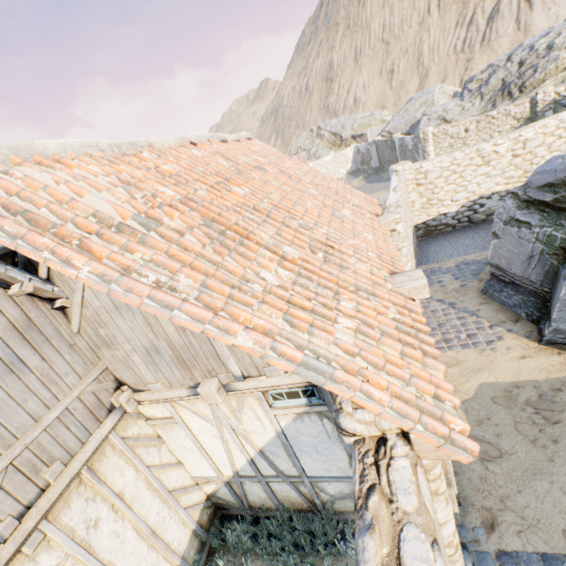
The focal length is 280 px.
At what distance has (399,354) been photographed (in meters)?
2.51

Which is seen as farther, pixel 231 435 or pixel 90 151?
pixel 231 435

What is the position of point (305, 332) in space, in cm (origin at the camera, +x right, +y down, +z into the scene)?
(18, 38, 220)

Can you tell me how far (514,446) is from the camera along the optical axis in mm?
4410

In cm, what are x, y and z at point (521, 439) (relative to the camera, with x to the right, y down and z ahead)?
(375, 246, 446)

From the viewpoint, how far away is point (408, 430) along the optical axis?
193 cm

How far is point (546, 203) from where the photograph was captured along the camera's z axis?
6090mm

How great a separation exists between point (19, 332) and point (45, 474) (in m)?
1.43

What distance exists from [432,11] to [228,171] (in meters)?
72.1

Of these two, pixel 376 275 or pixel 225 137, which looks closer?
pixel 376 275

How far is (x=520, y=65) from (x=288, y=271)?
3053 centimetres

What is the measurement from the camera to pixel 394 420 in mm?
1930

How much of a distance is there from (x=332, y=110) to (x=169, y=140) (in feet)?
218

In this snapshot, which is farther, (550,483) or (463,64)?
(463,64)

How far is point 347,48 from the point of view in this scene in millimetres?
63031

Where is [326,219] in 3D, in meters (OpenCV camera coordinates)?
(0.73, -1.06, 4.73)

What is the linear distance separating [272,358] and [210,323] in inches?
18.9

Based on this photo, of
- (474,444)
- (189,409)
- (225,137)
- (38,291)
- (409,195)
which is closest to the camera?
(474,444)

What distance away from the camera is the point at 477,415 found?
5.01m

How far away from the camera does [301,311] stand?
7.75 feet

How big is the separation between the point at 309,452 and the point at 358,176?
3343 cm

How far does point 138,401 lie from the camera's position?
378cm

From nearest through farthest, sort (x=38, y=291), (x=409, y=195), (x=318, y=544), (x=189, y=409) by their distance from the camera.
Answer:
(x=38, y=291) < (x=189, y=409) < (x=318, y=544) < (x=409, y=195)
